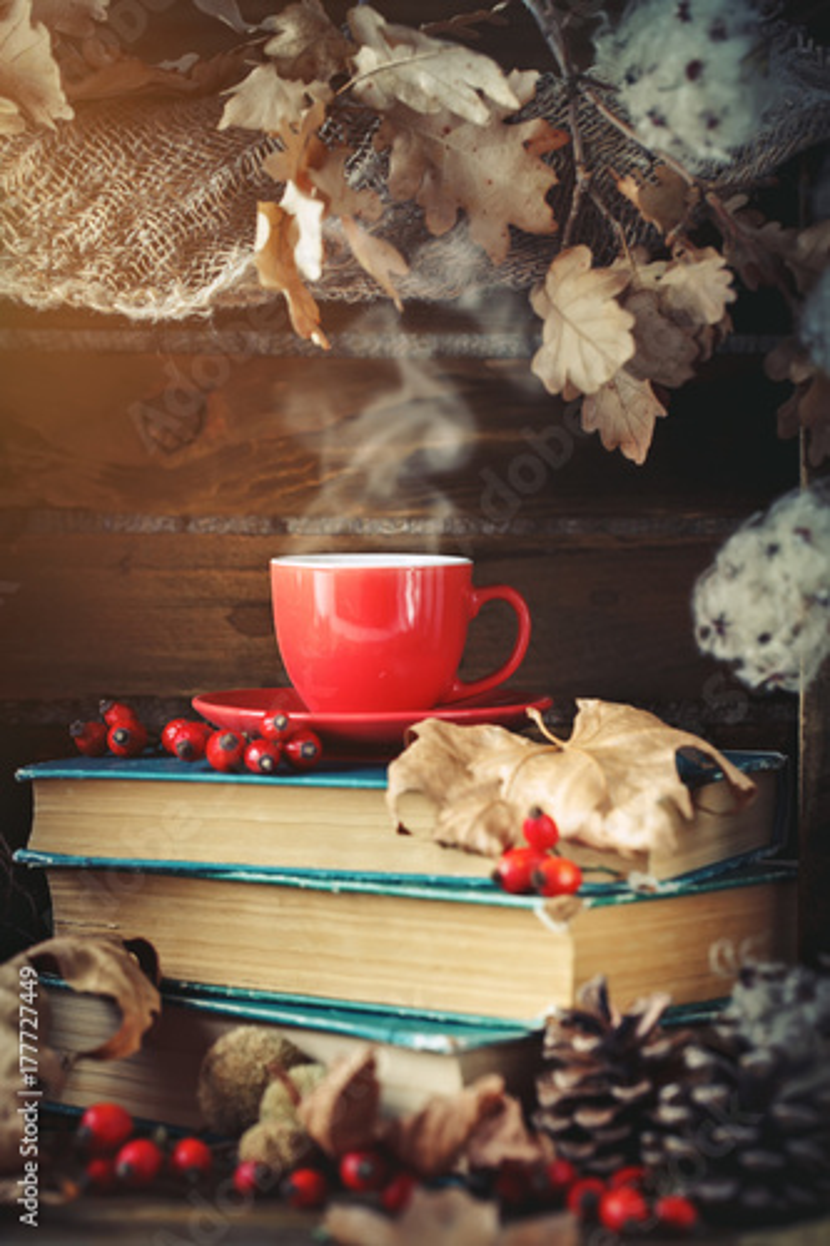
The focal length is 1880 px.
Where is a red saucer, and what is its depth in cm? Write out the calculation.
Pixel: (362, 723)
Edge pixels: (193, 706), (544, 708)
Size in pixels = sqrt((544 - 193)^2 + (708 - 706)^2) = 351 px
Actual size ≈ 13.2 cm
Distance from the camera = focal length * actual size / size in pixels = 1880 * 13.2 / 351 = 70.7 cm
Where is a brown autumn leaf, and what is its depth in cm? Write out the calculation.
Pixel: (557, 781)
Edge pixels: (390, 783), (751, 781)
Size in pixels = sqrt((751 - 390)^2 + (783 - 781)^2) = 361 px
Actual size ≈ 12.2 cm
Distance from the camera = focal length * actual size / size in pixels = 1880 * 12.2 / 361 = 63.5 cm
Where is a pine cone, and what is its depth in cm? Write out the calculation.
Pixel: (604, 1077)
Edge pixels: (579, 1167), (641, 1000)
Size in pixels = sqrt((641 - 579)^2 + (1167 - 1000)^2) = 178 px
Actual size ≈ 5.5 cm
Distance from the camera = focal length * actual size / size in pixels = 1880 * 5.5 / 178 = 58.1 cm
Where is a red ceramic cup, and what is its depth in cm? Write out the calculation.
Pixel: (382, 629)
Edge pixels: (275, 624), (529, 636)
Size in pixels = sqrt((529 - 275)^2 + (636 - 624)^2) = 254 px
Actual size ≈ 9.8 cm
Distance from the camera = focal length * actual size / size in pixels = 1880 * 9.8 / 254 = 72.5 cm
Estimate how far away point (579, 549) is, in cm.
83.6
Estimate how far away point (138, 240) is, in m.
0.73
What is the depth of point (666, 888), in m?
0.62
